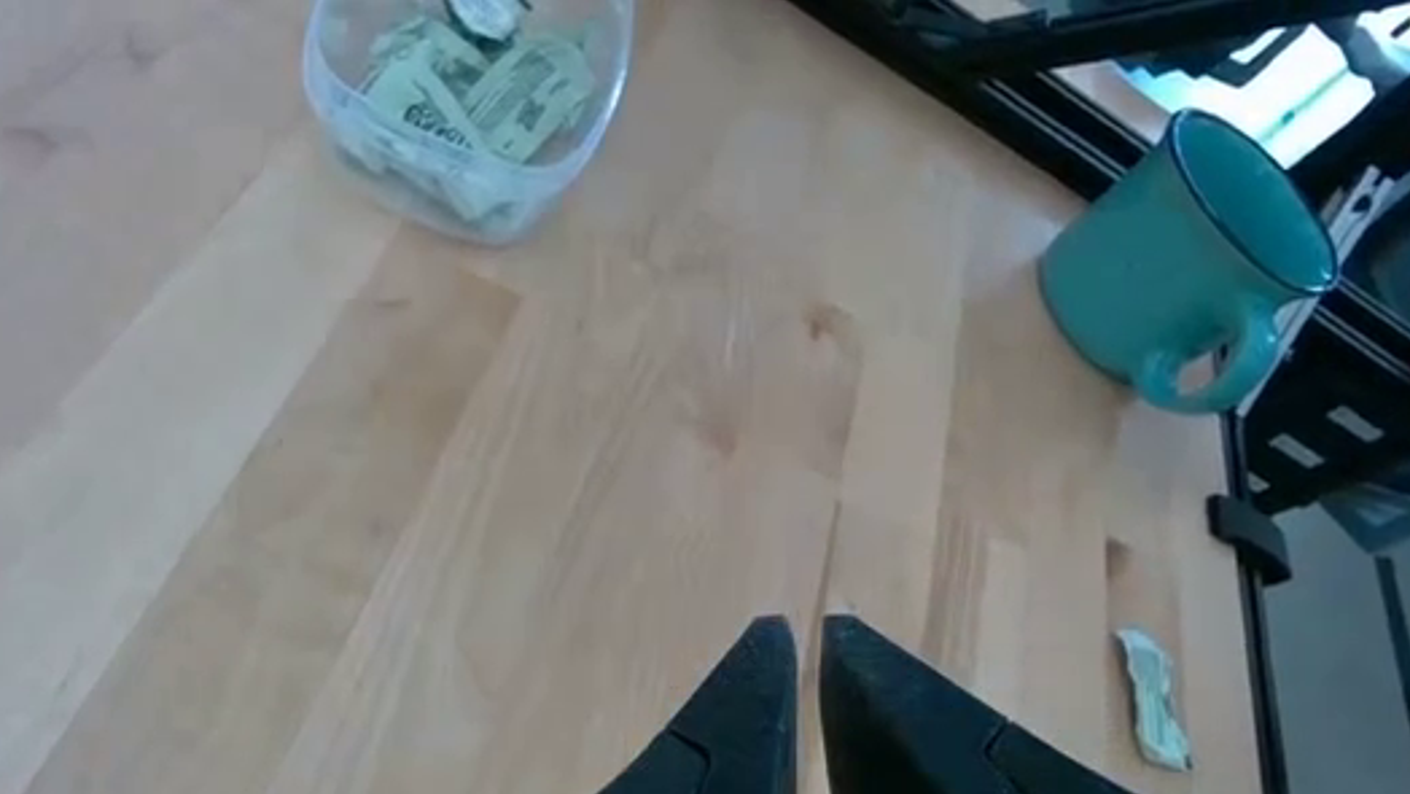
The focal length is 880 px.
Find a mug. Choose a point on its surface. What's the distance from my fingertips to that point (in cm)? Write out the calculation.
Where the fingertips would meet: pixel (800, 643), depth ≈ 11.0 cm
Mug: pixel (1188, 259), depth ≈ 40.0 cm
Forward = object depth - fingertip depth = 40.0 - 11.0 = 29.0 cm
Right of the fingertips ≈ 20.6 cm
Down from the fingertips ≈ -12.6 cm
Distance = √(forward² + right² + down²) = √(29.0² + 20.6² + (-12.6)²) = 37.7 cm
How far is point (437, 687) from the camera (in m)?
0.24
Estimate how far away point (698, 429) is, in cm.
32.3
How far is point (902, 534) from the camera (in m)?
0.35
